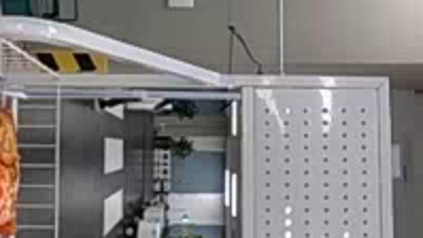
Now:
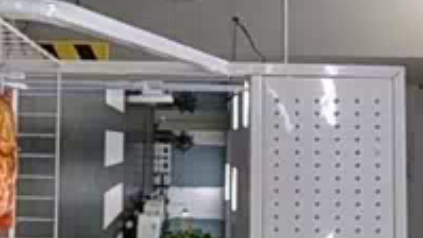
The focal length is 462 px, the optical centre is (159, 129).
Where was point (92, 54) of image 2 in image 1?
[91, 63]
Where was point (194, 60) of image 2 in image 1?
[189, 74]
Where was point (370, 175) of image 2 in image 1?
[357, 181]
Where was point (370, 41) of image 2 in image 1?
[365, 48]
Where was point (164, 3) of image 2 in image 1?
[162, 12]
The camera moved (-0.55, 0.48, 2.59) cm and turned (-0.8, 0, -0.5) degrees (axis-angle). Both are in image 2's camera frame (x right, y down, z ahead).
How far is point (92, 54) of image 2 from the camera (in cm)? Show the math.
Same point in image 1: (91, 63)
Lens distortion: small
With the camera's turn undone = (91, 63) rotated by (0.8, 0, 0.5) degrees = (91, 56)
Disparity in y = 56 - 54 = 2 px, too small to triangulate
Estimated depth: about 220.3 cm
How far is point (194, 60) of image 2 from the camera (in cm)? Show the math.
Same point in image 1: (189, 74)
Lens distortion: small
With the camera's turn undone = (189, 74) rotated by (0.8, 0, 0.5) degrees = (190, 68)
Disparity in y = 68 - 60 = 8 px, too small to triangulate
Estimated depth: about 51.1 cm
